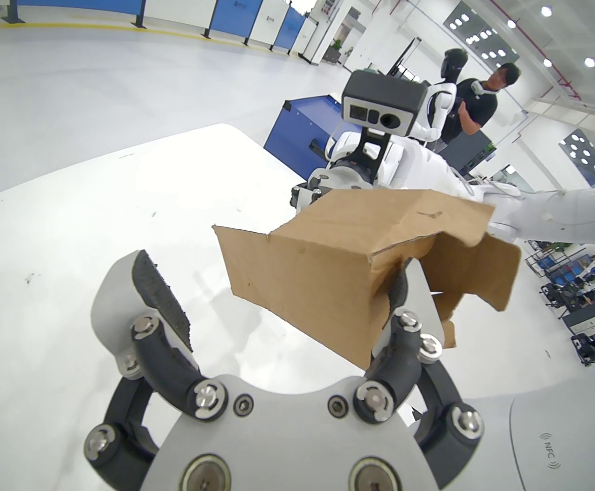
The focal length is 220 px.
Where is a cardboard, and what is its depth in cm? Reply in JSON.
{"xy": [325, 271], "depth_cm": 12.9}
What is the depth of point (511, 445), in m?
0.23
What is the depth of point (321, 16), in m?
4.80
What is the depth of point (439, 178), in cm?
35.3
